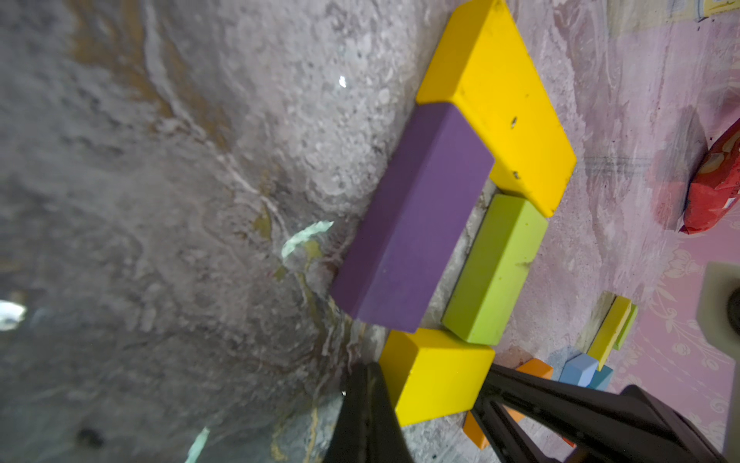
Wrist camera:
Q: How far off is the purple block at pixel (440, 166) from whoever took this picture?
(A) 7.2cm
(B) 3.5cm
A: (A) 7.2cm
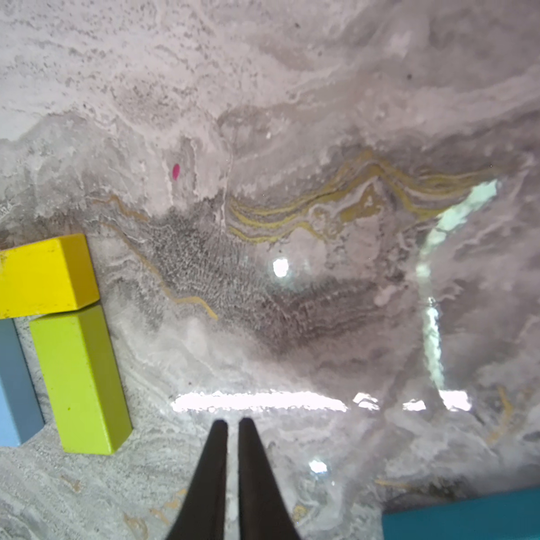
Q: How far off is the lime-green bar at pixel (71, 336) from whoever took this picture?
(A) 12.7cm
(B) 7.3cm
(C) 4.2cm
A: (A) 12.7cm
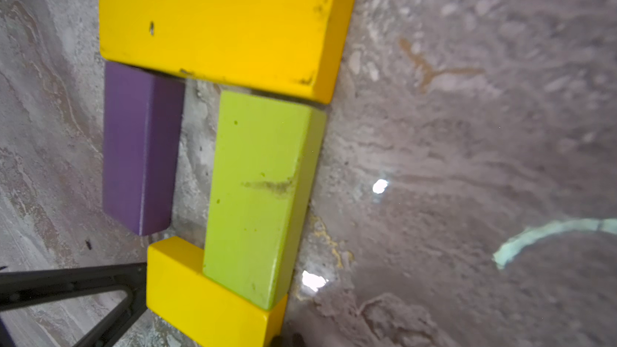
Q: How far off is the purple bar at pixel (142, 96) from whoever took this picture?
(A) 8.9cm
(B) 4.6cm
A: (A) 8.9cm
